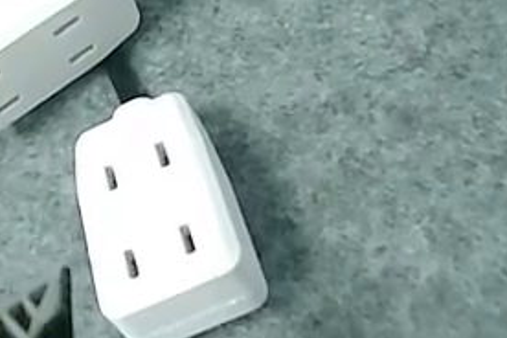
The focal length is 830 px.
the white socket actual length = 5 cm.
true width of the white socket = 3 cm.
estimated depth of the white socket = 15 cm.
